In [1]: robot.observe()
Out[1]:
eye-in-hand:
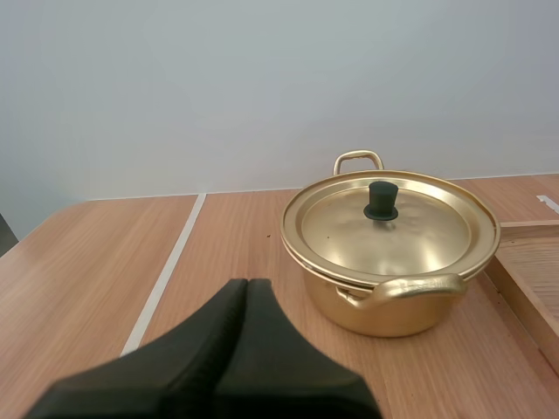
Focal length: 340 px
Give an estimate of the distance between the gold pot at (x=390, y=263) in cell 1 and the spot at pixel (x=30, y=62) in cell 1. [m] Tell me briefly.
Roughly 0.478 meters in a straight line.
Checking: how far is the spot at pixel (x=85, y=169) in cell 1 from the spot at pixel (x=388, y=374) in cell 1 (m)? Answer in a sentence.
I get 0.475 meters.
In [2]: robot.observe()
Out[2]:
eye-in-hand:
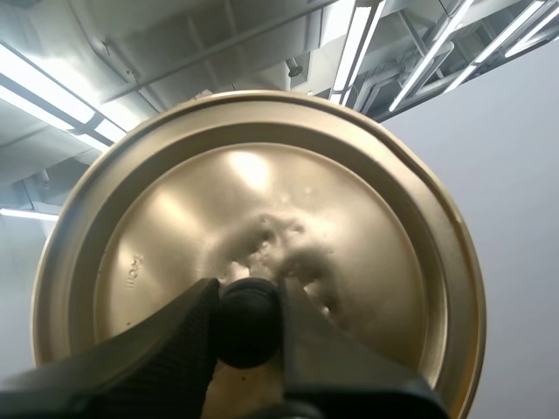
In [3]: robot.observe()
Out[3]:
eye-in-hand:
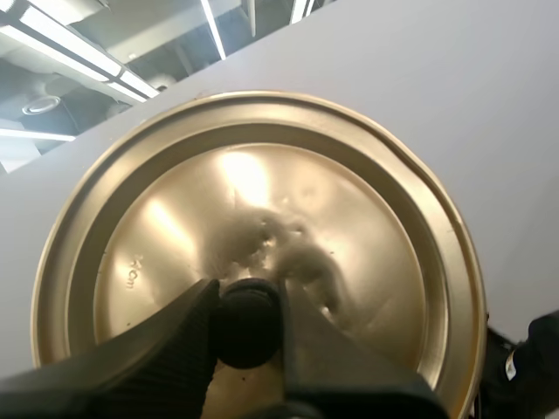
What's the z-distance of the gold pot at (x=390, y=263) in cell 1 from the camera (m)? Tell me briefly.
Maybe 0.233 meters.
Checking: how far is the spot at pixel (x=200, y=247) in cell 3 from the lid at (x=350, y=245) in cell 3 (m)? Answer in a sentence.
It comes to 0.062 meters.
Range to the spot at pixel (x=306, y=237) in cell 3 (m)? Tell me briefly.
Estimated at 0.141 meters.
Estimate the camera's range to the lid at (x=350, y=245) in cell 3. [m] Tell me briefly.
Maybe 0.139 meters.
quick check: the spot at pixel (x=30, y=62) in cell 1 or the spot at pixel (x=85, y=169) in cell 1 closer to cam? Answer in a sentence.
I'd say the spot at pixel (x=30, y=62) in cell 1.
